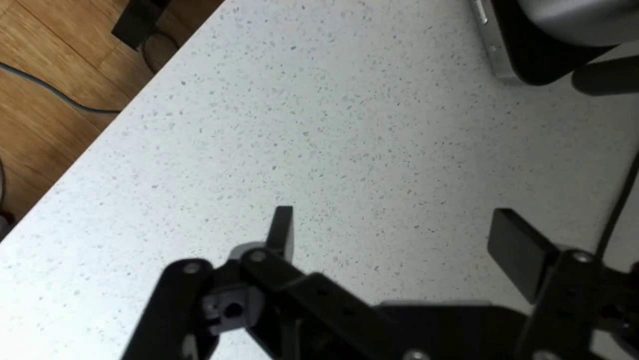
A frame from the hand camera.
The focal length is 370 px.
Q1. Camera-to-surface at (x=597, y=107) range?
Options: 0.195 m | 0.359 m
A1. 0.359 m

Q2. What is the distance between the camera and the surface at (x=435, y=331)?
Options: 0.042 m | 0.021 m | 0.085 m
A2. 0.085 m

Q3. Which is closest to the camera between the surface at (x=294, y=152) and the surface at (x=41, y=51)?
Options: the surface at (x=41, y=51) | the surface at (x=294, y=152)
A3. the surface at (x=294, y=152)

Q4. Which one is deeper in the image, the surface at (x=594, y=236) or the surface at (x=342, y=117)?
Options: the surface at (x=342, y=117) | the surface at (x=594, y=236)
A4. the surface at (x=594, y=236)

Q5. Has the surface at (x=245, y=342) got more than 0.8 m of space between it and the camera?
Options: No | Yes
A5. No

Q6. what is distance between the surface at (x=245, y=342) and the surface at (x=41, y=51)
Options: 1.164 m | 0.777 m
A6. 1.164 m

